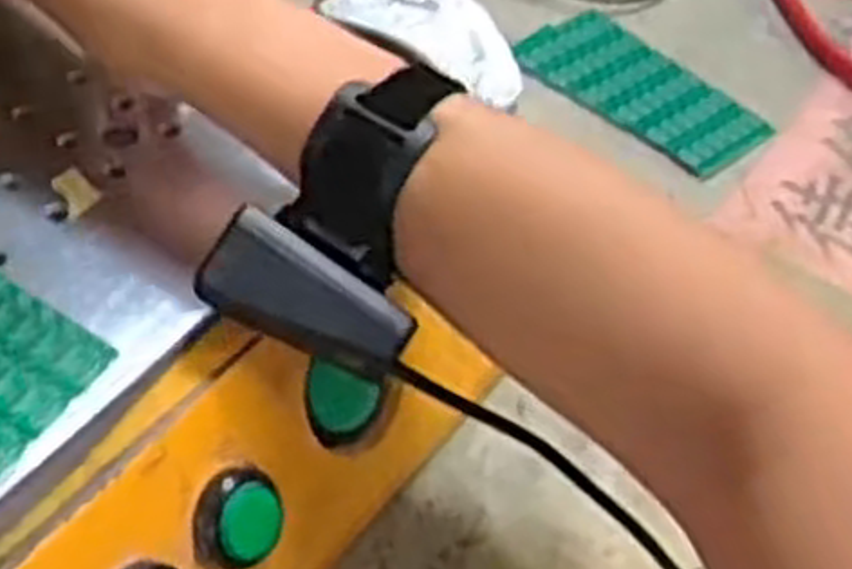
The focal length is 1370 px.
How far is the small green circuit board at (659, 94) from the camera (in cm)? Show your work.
Endpoints: (539, 28), (747, 154)
Real span ≈ 12.5 cm
Span in pixels = √((747 − 539)² + (154 − 28)²) = 243 px
Distance from the camera = focal length × real span / span in pixels = 1370 × 12.5 / 243 = 70.5 cm
